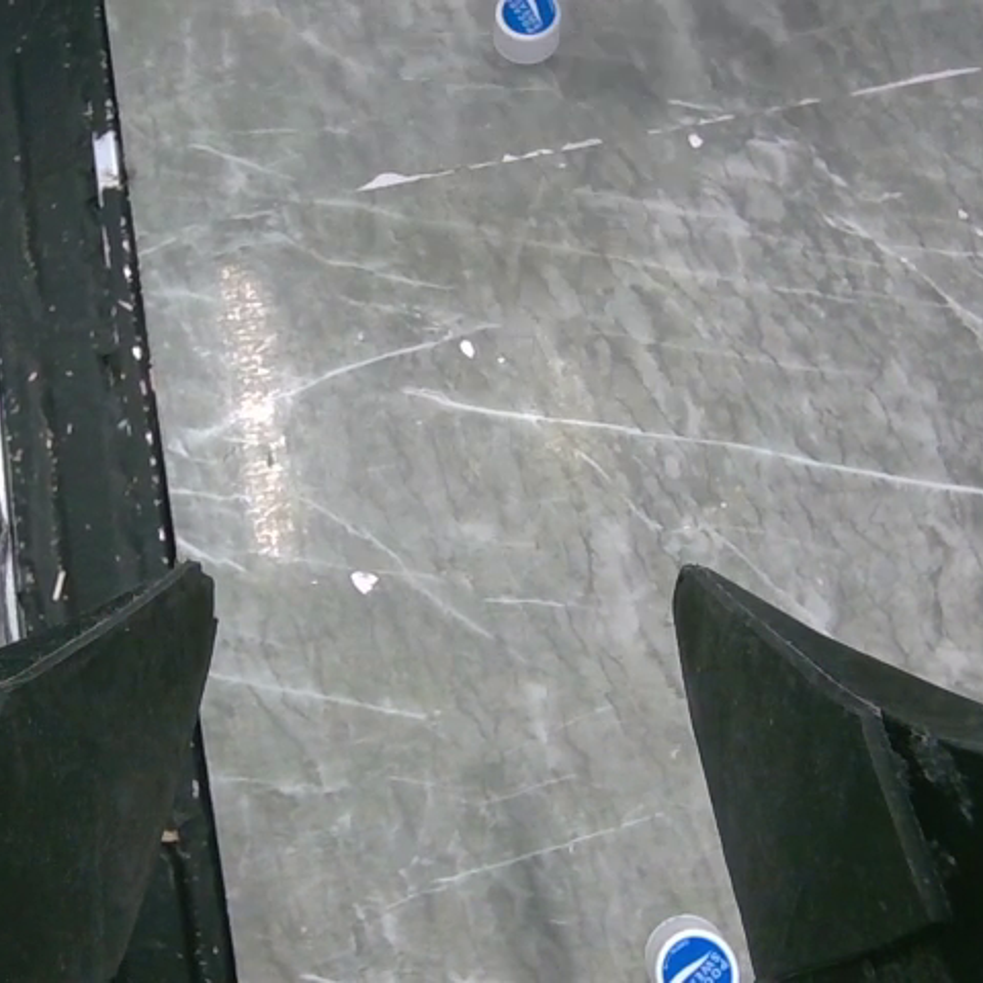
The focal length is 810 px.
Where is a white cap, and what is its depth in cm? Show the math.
Location: (539, 35)
Edges: (494, 32), (558, 32)
Apparent size = 558 - 494 = 64 px
Real size ≈ 2.8 cm
Depth = focal length · real size / apparent size = 810 · 2.8 / 64 = 35.4 cm
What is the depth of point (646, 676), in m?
0.313
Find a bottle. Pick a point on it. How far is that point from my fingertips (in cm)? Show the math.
Where the fingertips would meet: at (440, 587), depth ≈ 14.9 cm
Bottle: at (689, 951), depth ≈ 28.0 cm
Forward = object depth - fingertip depth = 28.0 - 14.9 = 13.1 cm
Right of the fingertips ≈ 8.2 cm
Down from the fingertips ≈ 14.4 cm
Total distance = √(forward² + right² + down²) = √(13.1² + 8.2² + 14.4²) = 21.1 cm
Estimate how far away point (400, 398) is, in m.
0.338
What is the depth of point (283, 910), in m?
0.298
